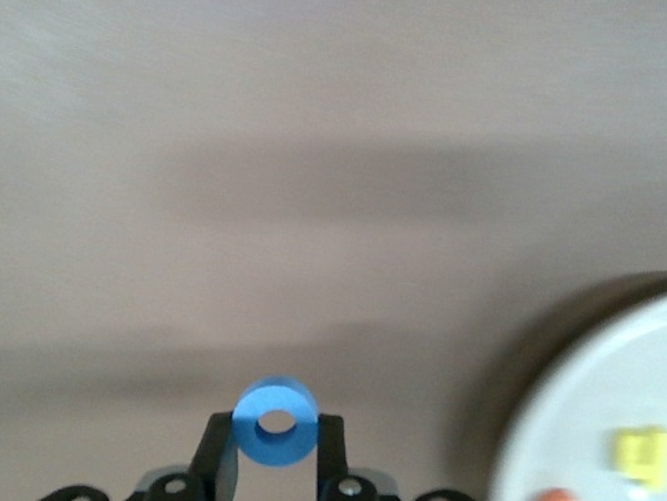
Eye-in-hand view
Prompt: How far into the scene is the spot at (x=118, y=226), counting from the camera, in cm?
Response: 20.6

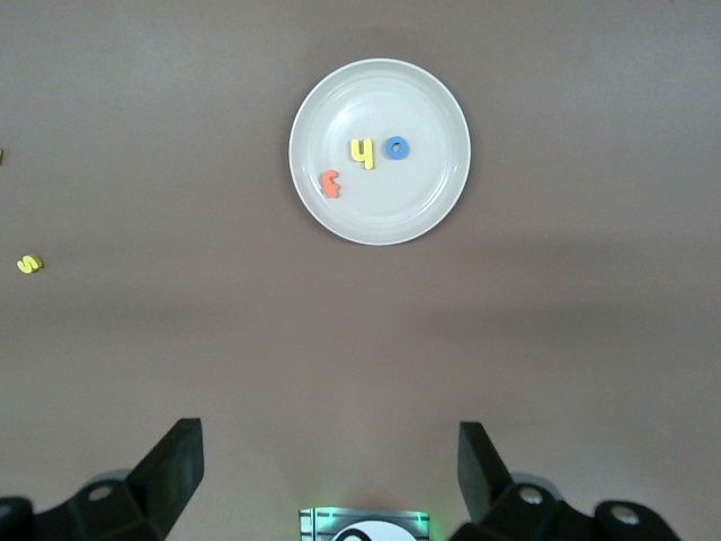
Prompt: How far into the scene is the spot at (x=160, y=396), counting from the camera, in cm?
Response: 60.5

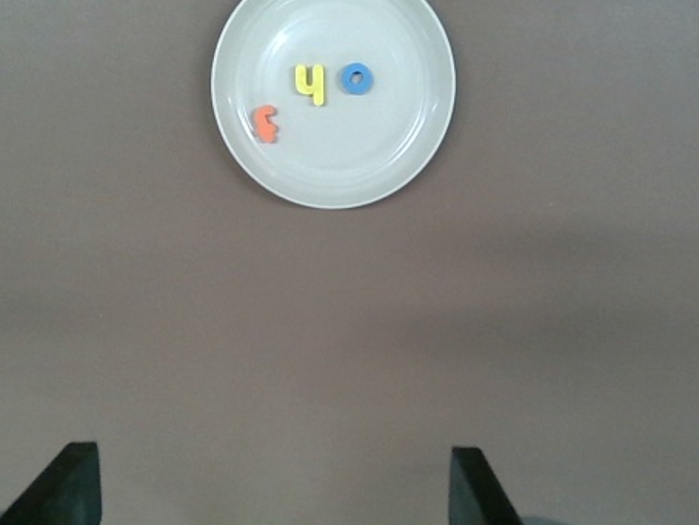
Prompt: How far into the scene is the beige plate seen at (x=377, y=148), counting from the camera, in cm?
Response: 51.4

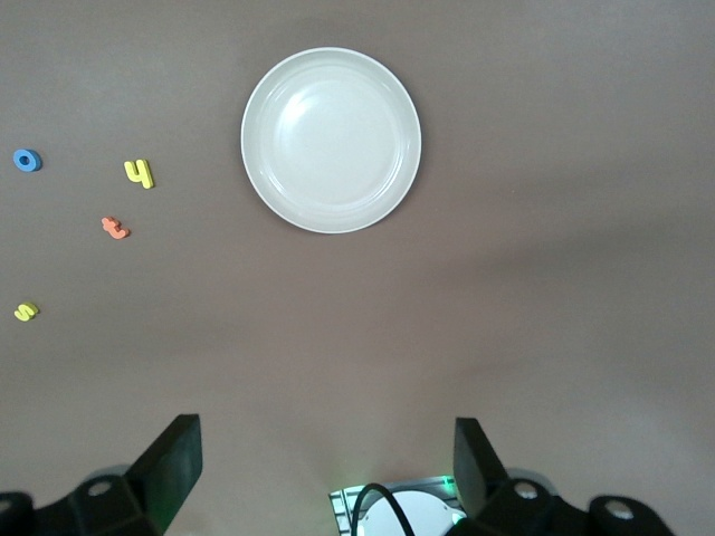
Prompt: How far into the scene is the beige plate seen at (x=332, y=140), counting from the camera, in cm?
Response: 49.2

